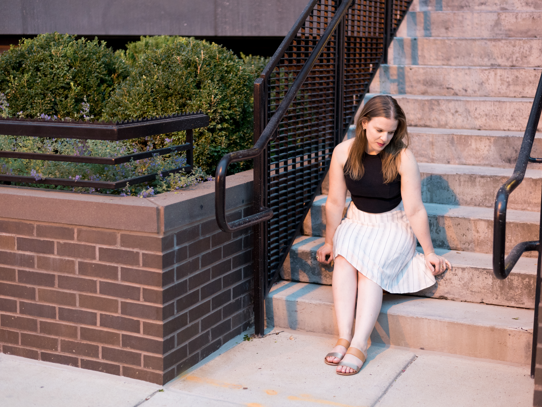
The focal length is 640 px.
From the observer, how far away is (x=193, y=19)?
259 inches

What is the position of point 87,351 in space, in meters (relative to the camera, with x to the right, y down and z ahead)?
(-0.93, 0.75, 3.24)

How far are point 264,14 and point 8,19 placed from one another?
3303 millimetres

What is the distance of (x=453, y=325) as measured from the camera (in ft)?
10.8

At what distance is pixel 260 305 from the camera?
12.0 feet

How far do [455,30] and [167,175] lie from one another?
3259mm

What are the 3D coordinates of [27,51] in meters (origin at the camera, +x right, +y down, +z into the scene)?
(-2.05, -1.28, 5.38)

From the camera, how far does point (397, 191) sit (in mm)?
3504

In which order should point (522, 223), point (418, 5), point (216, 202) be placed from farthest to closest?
point (418, 5) → point (522, 223) → point (216, 202)

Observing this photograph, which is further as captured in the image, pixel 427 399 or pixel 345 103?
pixel 345 103

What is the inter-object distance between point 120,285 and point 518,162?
196 cm

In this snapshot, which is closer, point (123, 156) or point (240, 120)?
point (123, 156)

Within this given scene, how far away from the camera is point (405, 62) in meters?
5.38

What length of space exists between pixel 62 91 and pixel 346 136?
7.80 ft

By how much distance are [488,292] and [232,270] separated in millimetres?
1415

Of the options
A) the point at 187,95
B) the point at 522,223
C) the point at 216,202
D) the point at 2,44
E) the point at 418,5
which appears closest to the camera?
the point at 216,202

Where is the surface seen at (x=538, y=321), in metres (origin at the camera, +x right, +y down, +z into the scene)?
(1.08, 0.47, 2.55)

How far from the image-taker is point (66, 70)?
5215mm

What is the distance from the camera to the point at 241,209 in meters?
3.56

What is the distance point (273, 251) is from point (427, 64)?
2.47 metres

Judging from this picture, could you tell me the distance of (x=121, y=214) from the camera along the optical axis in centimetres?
301

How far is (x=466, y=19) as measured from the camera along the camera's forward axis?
539 centimetres

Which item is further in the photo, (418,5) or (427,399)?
(418,5)
